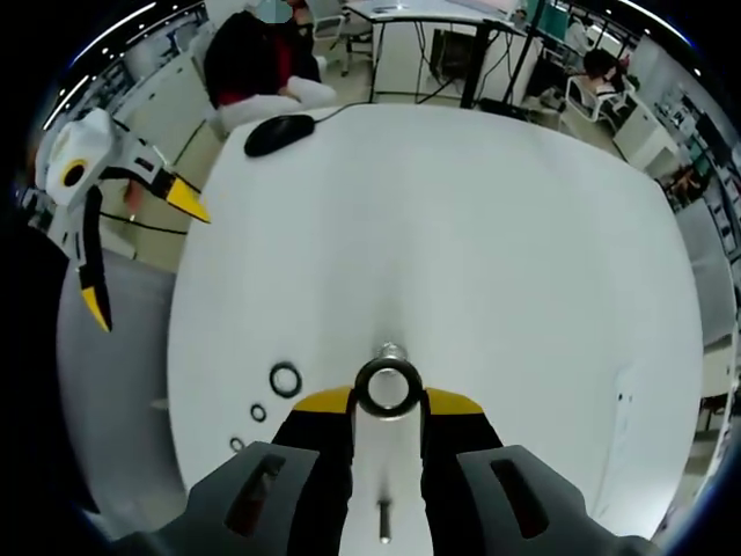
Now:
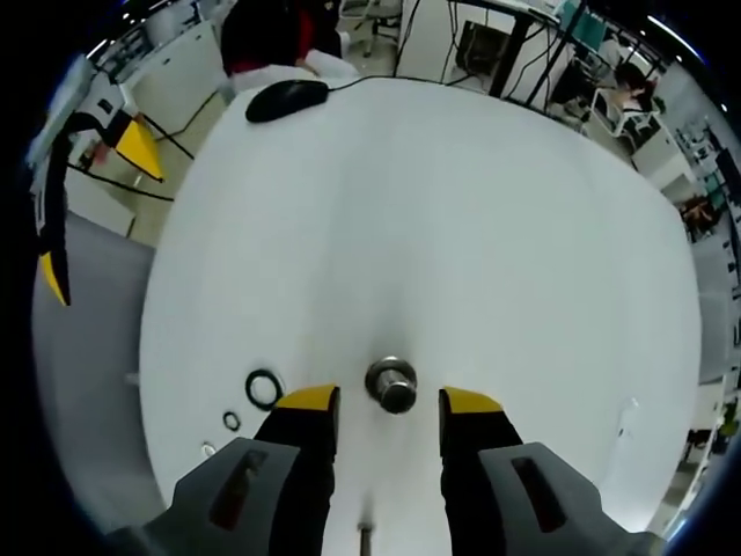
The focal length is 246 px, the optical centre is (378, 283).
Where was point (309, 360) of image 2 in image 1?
[322, 353]
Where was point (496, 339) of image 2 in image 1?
[479, 321]
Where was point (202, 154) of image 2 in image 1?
[207, 189]
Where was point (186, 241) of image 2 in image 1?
[205, 265]
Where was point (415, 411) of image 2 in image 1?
hidden
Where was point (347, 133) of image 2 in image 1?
[336, 161]
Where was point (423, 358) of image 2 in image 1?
[417, 342]
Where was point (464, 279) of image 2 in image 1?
[445, 274]
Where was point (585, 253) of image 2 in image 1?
[558, 238]
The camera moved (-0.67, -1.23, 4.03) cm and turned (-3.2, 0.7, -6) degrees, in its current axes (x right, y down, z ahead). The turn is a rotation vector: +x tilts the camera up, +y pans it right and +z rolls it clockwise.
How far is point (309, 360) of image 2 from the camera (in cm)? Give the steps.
Same point in image 1: (322, 353)
Lens distortion: small
With the camera's turn undone = (322, 353) rotated by (3.2, -0.7, 6) degrees = (313, 332)
Disparity in y = 332 - 360 = -28 px
Pixels from centre = 332 - 283 = 49 px
Depth = (focal length * move down - pixels from centre * move ahead) / disparity = (246 * (-1.23) - 49 * 4.03) / (-28) = (-302.58 - 197.47) / (-28) = -500.05 / (-28) = 17.9 cm
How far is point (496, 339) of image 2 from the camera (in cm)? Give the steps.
Same point in image 1: (479, 321)
Lens distortion: too large to triangulate
Depth ≈ 17.9 cm
